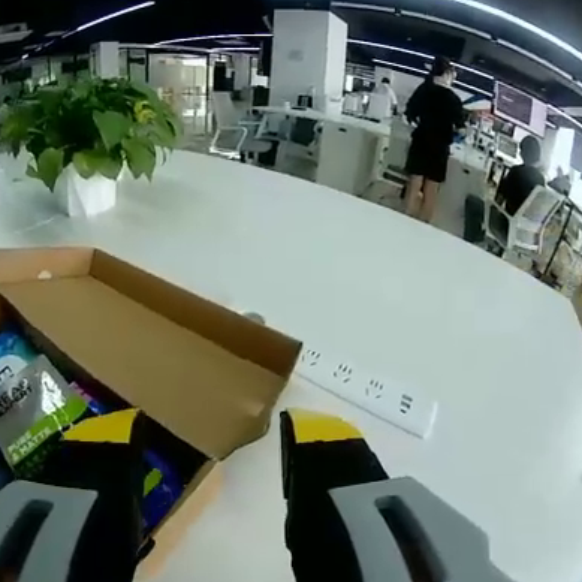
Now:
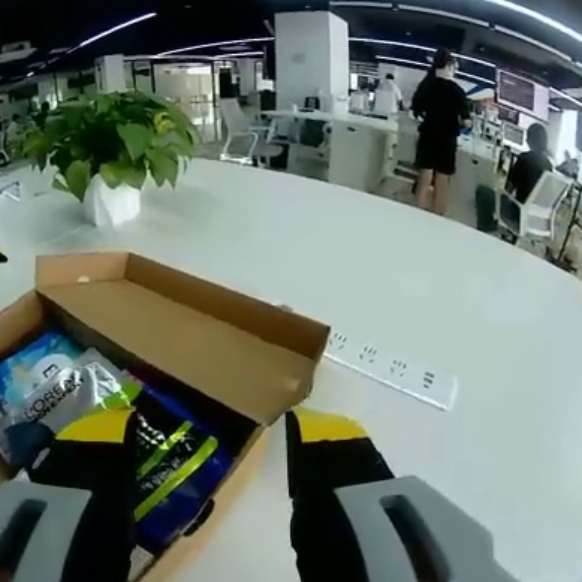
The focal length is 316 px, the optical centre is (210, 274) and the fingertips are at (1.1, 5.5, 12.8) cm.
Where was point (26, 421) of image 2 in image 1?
out of view
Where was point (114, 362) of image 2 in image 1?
[62, 373]
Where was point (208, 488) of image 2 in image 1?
[155, 520]
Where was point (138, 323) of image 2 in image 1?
[93, 329]
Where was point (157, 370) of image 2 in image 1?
[104, 386]
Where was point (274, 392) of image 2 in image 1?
[234, 417]
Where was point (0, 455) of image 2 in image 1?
out of view
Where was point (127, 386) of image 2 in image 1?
[73, 401]
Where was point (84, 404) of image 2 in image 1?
[30, 416]
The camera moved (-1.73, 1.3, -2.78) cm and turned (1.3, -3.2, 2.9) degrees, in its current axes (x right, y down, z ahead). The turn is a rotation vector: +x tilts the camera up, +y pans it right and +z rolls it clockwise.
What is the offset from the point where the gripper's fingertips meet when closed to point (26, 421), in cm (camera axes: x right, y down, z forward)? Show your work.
In image 1: out of view, so can't triangulate
Estimated depth ≈ 21.2 cm
Right of the camera ≈ -15.5 cm
Down from the camera ≈ 12.3 cm
Offset = (right, down, depth) − fingertips = (-15.5, 12.3, 21.2) − (1.1, 5.5, 12.8) = (-16.6, 6.8, 8.4) cm
Between the fingers? no
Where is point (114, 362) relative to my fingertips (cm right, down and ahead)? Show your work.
In image 1: (62, 373)
Lens distortion: too large to triangulate
Estimated depth ≈ 27.3 cm
Right of the camera ≈ -8.8 cm
Down from the camera ≈ 8.1 cm
Offset = (right, down, depth) − fingertips = (-8.8, 8.1, 27.3) − (1.1, 5.5, 12.8) = (-9.9, 2.6, 14.5) cm
Between the fingers? no
